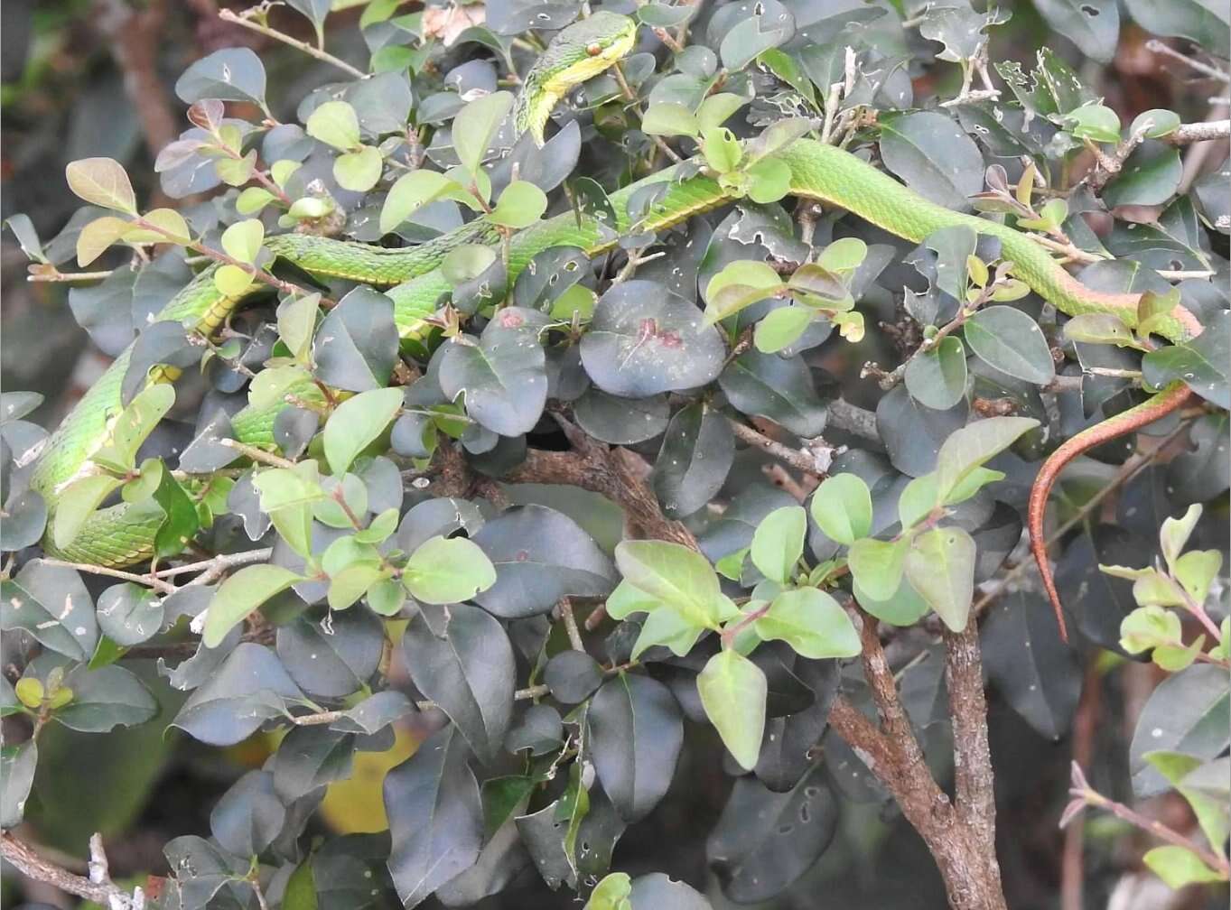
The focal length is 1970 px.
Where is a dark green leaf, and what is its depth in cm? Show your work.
Position in the image: (465, 673)
Edge pixels: (441, 617), (500, 751)
Apparent span = √((500 − 441)² + (751 − 617)²) = 146 px
Actual span ≈ 4.3 cm
Distance = focal length × actual span / apparent span = 1970 × 4.3 / 146 = 58.0 cm
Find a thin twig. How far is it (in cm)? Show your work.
Position in the image: (419, 705)
Edge pixels: (291, 722), (549, 690)
Apparent span = √((549 − 291)² + (722 − 690)²) = 260 px
Actual span ≈ 8.3 cm
Distance = focal length × actual span / apparent span = 1970 × 8.3 / 260 = 62.9 cm
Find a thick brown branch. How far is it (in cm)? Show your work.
Position in the image: (610, 485)
Edge pixels: (531, 450), (695, 539)
Apparent span = √((695 − 531)² + (539 − 450)²) = 187 px
Actual span ≈ 6.5 cm
Distance = focal length × actual span / apparent span = 1970 × 6.5 / 187 = 68.5 cm
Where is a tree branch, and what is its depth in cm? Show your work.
Position in the image: (972, 744)
Edge pixels: (972, 611), (999, 889)
Apparent span = √((999 − 972)² + (889 − 611)²) = 279 px
Actual span ≈ 9.4 cm
Distance = focal length × actual span / apparent span = 1970 × 9.4 / 279 = 66.4 cm
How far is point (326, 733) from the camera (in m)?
0.626
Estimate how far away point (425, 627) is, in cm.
58.5
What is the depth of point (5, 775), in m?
0.645
